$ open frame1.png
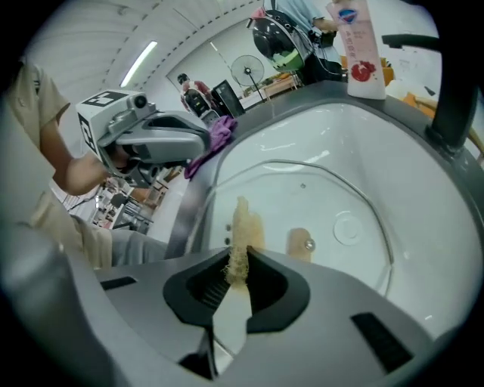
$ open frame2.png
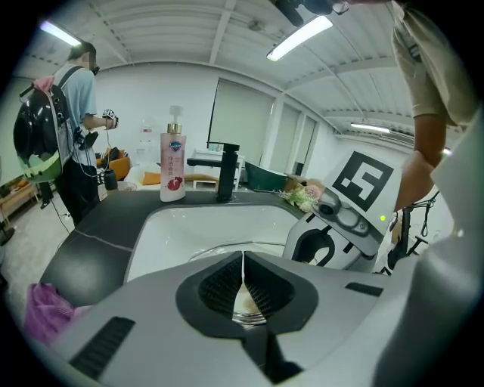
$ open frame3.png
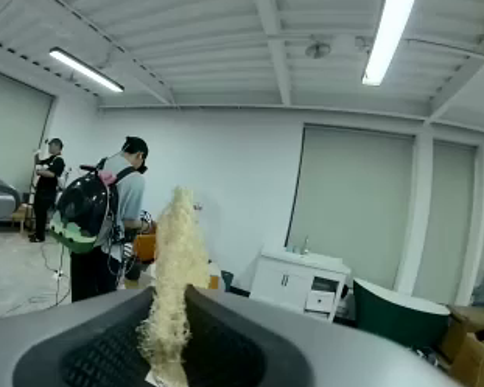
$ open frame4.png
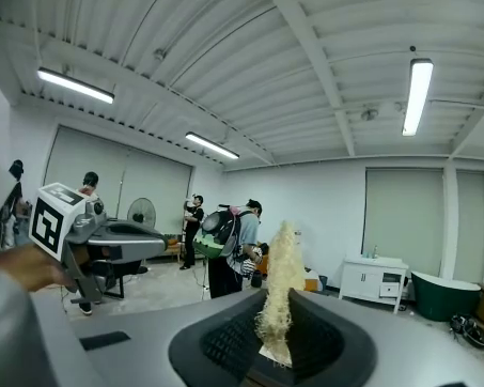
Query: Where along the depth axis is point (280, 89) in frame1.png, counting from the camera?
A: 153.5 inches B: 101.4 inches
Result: B: 101.4 inches
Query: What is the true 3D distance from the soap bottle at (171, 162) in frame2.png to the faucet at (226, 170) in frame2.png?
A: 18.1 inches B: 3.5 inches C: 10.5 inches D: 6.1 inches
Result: D: 6.1 inches
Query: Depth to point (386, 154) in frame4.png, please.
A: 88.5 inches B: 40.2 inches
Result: A: 88.5 inches
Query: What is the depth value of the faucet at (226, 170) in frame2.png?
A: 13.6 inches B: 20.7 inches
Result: A: 13.6 inches
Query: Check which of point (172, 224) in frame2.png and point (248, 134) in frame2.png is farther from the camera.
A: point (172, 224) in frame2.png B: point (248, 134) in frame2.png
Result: B: point (248, 134) in frame2.png
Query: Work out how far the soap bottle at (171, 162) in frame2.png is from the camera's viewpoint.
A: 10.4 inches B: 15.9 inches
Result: A: 10.4 inches
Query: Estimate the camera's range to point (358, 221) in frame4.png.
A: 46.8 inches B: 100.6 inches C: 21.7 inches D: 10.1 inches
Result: B: 100.6 inches
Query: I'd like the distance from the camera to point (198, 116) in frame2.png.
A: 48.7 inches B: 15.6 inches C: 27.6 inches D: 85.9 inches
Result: D: 85.9 inches
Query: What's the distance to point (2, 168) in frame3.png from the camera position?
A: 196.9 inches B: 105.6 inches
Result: B: 105.6 inches
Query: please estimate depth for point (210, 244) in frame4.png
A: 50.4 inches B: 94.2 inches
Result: A: 50.4 inches
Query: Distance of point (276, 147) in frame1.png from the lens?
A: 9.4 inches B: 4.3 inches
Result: A: 9.4 inches
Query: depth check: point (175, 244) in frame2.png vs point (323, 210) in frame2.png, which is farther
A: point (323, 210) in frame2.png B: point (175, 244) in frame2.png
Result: B: point (175, 244) in frame2.png
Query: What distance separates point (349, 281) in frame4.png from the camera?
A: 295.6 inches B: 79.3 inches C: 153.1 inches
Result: B: 79.3 inches
